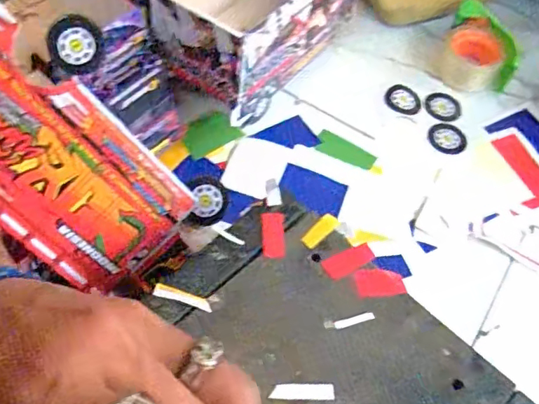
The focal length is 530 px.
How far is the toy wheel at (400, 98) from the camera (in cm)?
78.1
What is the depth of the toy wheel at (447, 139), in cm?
75.9
